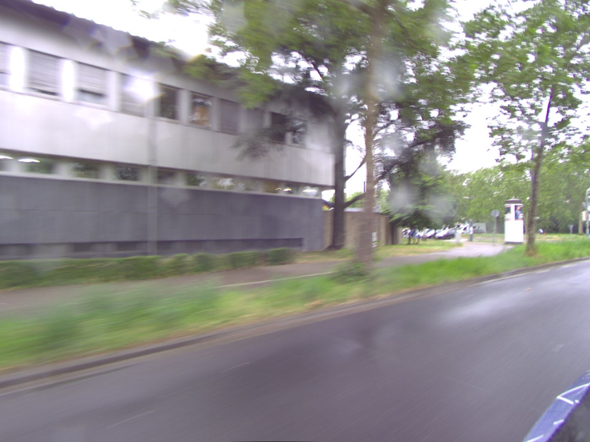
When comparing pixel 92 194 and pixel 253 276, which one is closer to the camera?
pixel 253 276

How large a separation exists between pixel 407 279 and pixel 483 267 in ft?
12.3

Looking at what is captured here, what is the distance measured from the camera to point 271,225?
63.7ft

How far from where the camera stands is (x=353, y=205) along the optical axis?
61.9 m

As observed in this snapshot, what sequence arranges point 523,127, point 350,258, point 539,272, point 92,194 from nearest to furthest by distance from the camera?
1. point 350,258
2. point 539,272
3. point 92,194
4. point 523,127

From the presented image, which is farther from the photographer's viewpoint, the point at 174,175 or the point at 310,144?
the point at 310,144

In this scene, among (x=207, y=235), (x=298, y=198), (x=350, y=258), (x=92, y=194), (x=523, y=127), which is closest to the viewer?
(x=350, y=258)

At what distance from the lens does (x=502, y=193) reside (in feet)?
257

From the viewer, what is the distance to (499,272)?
1119cm

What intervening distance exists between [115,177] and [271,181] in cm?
769

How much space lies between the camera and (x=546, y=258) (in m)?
14.9

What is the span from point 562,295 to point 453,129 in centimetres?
1055

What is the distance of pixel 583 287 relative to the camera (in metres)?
9.49

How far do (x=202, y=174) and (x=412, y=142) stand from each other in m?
10.5

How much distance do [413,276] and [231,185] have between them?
11.2 metres

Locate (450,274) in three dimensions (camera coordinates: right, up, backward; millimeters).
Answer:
(4182, -1383, -10128)

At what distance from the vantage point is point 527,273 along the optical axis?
11.8m

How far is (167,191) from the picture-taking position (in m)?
15.6

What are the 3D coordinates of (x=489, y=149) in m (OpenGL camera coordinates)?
(7.73, 2.74, -14.99)

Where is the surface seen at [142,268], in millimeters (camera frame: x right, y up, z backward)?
(-4254, -1273, -10004)

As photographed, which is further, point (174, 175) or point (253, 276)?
point (174, 175)

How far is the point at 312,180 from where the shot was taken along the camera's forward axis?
68.2 feet

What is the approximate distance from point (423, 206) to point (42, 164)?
80.1 feet
